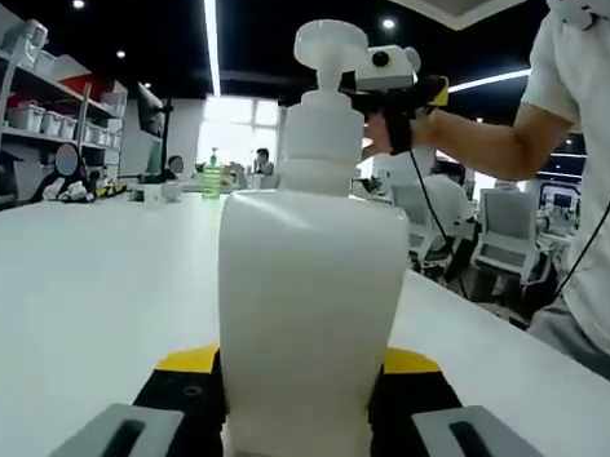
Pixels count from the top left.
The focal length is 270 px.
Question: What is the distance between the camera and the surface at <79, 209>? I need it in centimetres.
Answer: 68.1 centimetres.

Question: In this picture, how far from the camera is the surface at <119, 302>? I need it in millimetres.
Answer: Approximately 216 millimetres.

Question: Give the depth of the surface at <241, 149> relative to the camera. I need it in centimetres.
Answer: 601.7 centimetres or so.

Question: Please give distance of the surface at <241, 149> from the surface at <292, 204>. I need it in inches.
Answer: Best guess: 251.6 inches.

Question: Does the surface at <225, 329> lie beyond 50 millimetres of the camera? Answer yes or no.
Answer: Yes

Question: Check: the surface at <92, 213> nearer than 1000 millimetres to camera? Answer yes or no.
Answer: Yes

